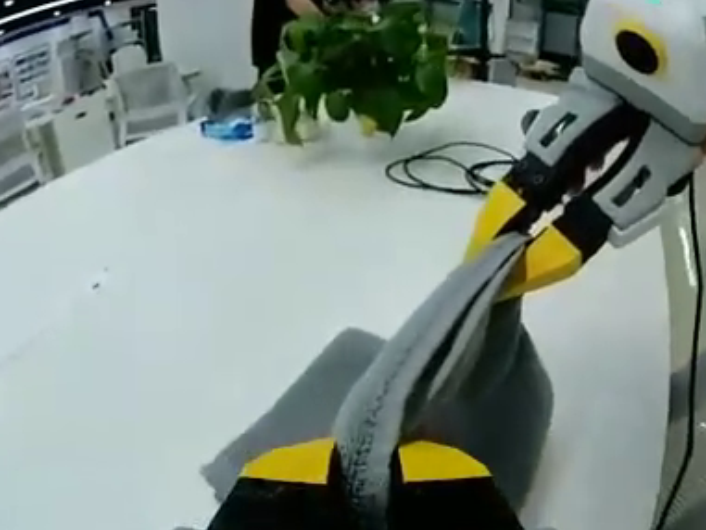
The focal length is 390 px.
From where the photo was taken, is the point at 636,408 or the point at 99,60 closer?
the point at 636,408

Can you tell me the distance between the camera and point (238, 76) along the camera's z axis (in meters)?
2.726

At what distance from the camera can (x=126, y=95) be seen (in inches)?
88.11

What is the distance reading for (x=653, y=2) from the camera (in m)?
0.098

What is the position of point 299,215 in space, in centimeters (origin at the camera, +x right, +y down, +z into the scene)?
(-7.5, -6.8, 54.4)

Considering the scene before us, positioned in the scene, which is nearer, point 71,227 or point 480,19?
point 71,227

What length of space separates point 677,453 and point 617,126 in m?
0.272

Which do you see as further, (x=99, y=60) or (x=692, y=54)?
(x=99, y=60)

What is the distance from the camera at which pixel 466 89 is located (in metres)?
1.378

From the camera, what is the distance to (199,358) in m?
0.331

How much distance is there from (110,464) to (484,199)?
57.8cm

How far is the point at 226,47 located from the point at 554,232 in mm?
3277

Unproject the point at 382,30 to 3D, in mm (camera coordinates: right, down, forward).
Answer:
(42, -388, 569)

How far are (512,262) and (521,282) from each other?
0.039 ft

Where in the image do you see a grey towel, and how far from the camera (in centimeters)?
(421,369), 11.7 centimeters

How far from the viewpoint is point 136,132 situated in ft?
7.561

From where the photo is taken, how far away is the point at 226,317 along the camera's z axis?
377 mm

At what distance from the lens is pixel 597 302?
1.211 feet
